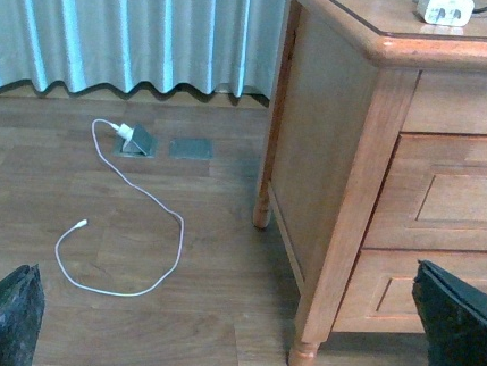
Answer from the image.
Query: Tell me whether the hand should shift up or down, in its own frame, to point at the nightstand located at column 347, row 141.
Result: down
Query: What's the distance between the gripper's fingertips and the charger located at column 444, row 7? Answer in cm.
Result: 43.3
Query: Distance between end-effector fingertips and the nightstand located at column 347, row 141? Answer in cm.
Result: 41.9
